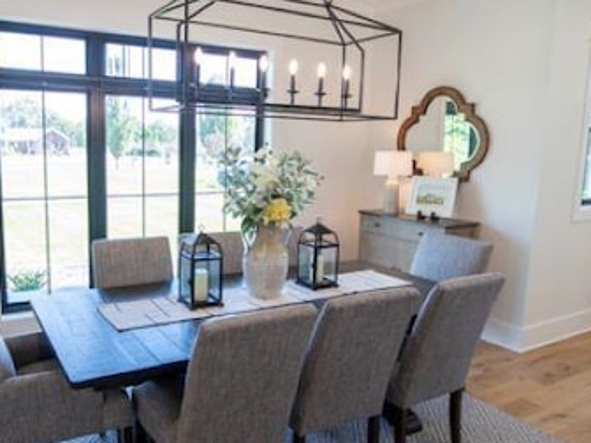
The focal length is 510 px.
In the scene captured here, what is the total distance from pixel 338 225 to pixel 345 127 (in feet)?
3.15

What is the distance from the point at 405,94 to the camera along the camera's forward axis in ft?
16.1

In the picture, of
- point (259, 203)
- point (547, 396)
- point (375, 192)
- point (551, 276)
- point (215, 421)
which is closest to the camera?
point (215, 421)

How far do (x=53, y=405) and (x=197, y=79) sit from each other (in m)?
1.45

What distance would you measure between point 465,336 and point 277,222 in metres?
1.04

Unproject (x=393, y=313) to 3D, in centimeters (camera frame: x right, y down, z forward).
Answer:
(38, 37, 214)

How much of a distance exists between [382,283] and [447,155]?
1.78 meters

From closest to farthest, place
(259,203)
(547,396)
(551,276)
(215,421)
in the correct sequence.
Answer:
(215,421) < (259,203) < (547,396) < (551,276)

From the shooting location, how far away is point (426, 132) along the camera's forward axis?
15.5ft

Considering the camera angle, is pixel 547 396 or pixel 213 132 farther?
pixel 213 132

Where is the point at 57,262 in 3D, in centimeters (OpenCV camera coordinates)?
(-185, 32, 376)

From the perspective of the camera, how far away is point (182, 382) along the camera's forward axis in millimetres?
2204

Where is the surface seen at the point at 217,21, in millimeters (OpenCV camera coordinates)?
(-649, -1612, 4099)

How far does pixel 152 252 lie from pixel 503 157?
2.81 meters

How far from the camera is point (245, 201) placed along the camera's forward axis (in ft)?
8.14

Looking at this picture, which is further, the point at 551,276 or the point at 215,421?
the point at 551,276

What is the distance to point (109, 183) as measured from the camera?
3.87m

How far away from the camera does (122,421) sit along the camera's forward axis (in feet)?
6.84

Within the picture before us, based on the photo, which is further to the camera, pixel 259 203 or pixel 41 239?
pixel 41 239

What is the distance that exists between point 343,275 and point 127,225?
1.85 m

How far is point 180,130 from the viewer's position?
4177mm

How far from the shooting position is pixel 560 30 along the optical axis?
3.88m

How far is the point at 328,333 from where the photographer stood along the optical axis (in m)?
2.01
